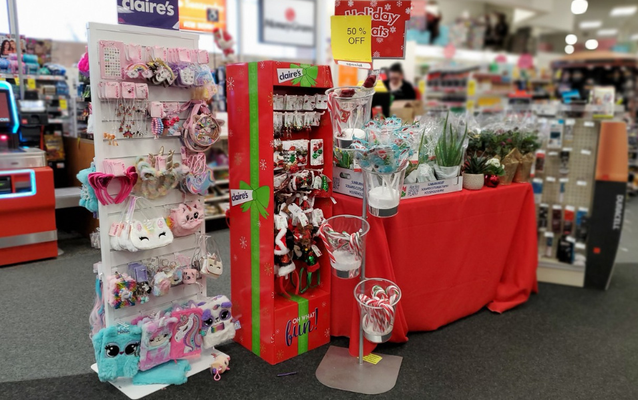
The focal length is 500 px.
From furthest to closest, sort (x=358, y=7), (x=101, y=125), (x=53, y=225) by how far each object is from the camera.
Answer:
1. (x=53, y=225)
2. (x=358, y=7)
3. (x=101, y=125)

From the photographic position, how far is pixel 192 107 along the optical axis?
261 cm

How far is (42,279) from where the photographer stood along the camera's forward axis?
3901mm

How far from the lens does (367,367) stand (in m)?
2.74

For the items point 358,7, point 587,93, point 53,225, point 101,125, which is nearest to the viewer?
point 101,125

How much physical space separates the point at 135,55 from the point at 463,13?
9.66 m

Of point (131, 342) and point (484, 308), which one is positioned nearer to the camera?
point (131, 342)

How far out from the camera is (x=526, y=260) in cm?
365

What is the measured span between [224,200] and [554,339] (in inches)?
150

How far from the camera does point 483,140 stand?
142 inches

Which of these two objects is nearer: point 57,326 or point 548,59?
point 57,326

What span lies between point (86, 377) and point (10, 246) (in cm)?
216

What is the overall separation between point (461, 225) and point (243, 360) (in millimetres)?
1560

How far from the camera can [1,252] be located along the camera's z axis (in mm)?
4132

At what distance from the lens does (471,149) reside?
360cm

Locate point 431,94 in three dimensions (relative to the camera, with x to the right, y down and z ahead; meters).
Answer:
(2.04, -1.92, 9.14)

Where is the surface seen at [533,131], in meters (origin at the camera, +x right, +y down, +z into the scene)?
(1.65, -0.53, 3.87)

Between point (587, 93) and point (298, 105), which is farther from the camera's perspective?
point (587, 93)

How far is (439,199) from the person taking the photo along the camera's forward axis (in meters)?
3.01

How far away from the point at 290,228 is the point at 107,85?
1.15m

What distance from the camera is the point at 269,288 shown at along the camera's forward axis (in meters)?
2.70

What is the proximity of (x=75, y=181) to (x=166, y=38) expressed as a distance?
118 inches

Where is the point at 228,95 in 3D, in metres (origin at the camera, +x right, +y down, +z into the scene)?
(-0.50, -0.58, 2.78)
